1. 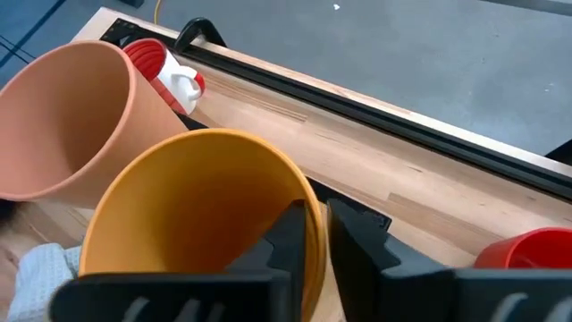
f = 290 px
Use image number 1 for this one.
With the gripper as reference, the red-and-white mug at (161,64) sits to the left.
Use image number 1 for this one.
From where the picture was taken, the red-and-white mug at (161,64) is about 41 cm away.
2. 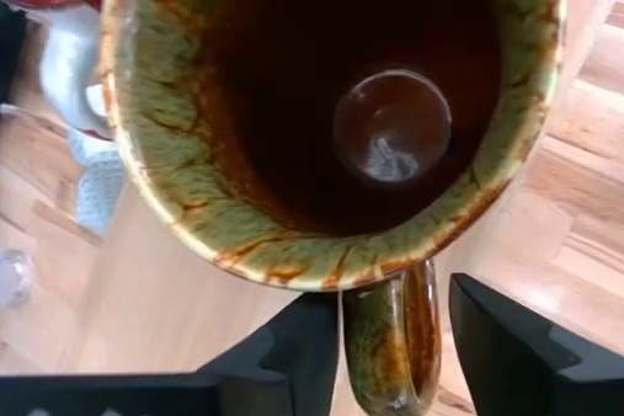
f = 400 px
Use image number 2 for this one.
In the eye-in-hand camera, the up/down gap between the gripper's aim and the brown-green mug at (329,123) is 4 cm up.
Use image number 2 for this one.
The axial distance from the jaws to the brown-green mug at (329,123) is 5 cm.
